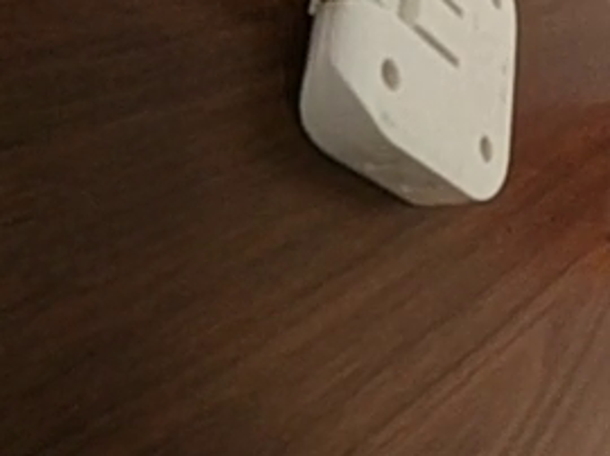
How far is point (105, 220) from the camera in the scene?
108mm

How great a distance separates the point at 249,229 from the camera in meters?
0.130

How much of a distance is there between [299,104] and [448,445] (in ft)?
0.287

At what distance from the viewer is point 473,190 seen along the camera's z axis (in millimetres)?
156

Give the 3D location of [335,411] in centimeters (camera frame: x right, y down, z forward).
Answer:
(0.6, 3.5, 14.3)

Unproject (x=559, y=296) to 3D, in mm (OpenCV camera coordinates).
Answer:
(79, 20, 226)

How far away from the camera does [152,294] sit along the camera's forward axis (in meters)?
0.113

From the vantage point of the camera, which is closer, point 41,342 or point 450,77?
point 41,342

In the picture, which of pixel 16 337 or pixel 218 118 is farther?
pixel 218 118

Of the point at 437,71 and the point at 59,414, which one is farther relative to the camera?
the point at 437,71

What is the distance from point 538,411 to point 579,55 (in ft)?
0.416

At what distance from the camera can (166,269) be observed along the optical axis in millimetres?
116

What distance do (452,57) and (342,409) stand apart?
0.075 metres

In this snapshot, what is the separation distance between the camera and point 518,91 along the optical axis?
213 mm

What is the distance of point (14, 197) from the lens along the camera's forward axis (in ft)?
0.320

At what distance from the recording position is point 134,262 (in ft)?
0.367

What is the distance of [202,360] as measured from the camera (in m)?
0.120

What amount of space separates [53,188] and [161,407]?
37mm

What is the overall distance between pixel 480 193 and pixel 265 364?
6.1 centimetres

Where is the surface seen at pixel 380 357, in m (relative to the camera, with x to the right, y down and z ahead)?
(0.016, 0.027, 0.155)

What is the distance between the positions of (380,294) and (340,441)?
3.2 cm

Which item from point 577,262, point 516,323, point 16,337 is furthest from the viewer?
point 577,262

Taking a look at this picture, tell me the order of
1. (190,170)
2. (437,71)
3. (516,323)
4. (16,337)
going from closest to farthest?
(16,337) → (190,170) → (437,71) → (516,323)
